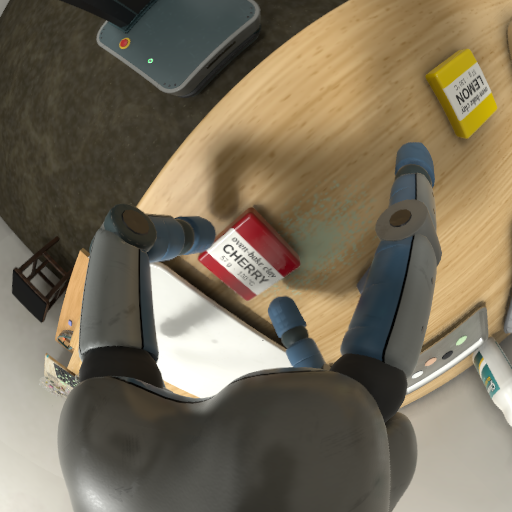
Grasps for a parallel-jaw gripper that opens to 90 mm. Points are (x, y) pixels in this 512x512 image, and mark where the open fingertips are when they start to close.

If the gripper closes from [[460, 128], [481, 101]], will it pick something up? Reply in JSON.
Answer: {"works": false, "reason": "too_narrow"}

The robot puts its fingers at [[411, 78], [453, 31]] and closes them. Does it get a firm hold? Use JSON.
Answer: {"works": false, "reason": "slips"}

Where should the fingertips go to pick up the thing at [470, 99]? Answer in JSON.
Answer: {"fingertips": [[435, 47], [479, 133]]}

